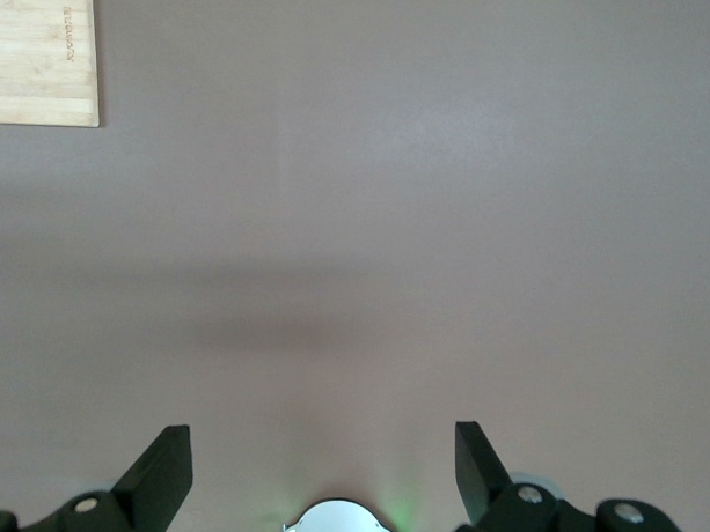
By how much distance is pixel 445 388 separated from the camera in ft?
2.255

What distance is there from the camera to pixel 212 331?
0.690 metres

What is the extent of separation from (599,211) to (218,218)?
21.65 inches

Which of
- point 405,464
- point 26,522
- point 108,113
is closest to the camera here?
point 108,113

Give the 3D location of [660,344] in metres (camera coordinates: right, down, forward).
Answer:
(0.454, 0.116, 0.660)

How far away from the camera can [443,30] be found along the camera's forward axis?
606 mm

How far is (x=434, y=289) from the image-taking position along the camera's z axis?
26.13 inches

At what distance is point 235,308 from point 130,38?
1.353 ft

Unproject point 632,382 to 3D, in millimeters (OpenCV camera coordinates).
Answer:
(420, 176, 671)

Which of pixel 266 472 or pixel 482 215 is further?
pixel 266 472

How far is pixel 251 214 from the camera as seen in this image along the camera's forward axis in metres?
0.658

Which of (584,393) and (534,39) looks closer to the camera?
(534,39)

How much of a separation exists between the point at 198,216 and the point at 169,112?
153 millimetres

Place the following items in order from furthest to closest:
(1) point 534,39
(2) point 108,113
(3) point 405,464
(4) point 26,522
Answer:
1. (4) point 26,522
2. (3) point 405,464
3. (2) point 108,113
4. (1) point 534,39

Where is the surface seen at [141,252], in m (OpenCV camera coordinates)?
(-0.323, -0.020, 0.676)

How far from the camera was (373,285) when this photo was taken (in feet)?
2.188

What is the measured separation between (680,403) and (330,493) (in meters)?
0.559

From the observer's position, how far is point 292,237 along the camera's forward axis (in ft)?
2.169

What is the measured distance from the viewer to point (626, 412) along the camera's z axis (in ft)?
2.228

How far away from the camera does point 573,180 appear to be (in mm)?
629

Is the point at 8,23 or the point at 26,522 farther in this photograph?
the point at 26,522

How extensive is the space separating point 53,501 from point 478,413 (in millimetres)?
727

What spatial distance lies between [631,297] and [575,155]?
0.225 m
